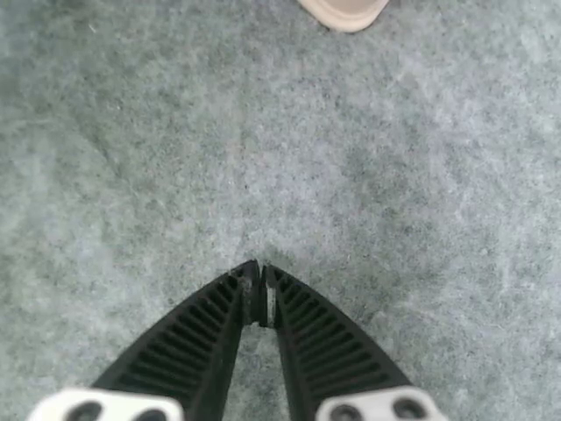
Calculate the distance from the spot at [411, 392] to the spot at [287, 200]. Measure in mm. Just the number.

90

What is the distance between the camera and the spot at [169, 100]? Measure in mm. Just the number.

143

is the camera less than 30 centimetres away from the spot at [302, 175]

Yes

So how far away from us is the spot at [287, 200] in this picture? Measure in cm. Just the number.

15.3

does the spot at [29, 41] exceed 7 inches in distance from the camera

No

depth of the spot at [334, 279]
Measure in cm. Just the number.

15.5

